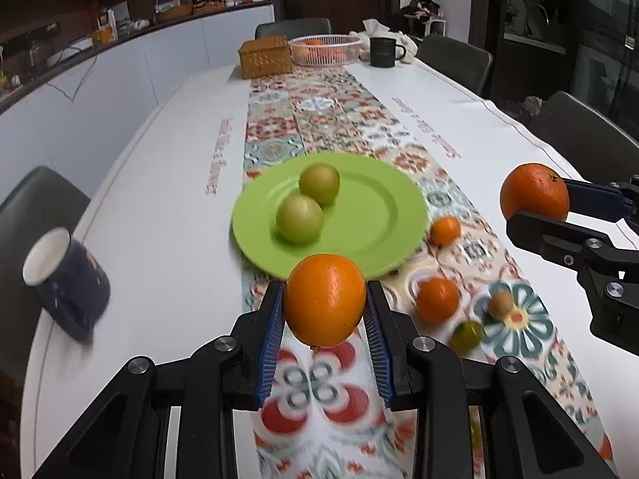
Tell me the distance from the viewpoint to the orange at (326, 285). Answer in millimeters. ~97 mm.
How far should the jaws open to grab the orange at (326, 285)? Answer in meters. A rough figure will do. ~0.03 m.
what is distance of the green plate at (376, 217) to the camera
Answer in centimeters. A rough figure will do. ~33 cm.
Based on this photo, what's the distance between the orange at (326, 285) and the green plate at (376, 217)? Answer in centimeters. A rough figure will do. ~24 cm.
